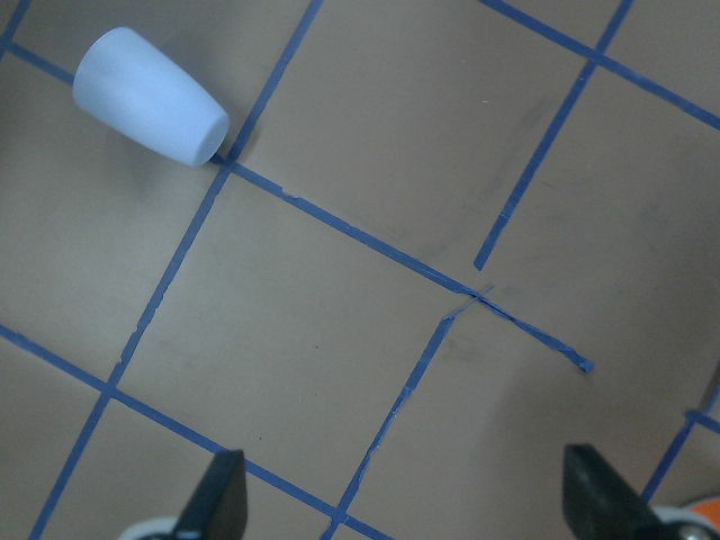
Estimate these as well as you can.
Question: Would the gripper still be short of the cup at pixel (128, 84) after advancing 40 cm in the direction it points?
Answer: No

Question: to point at the cup at pixel (128, 84) how must the gripper move in left right and up down
Use a full sentence.
Answer: Lining the jaws up with the cup at pixel (128, 84) requires a translation of 19.7 cm left and 17.7 cm up.

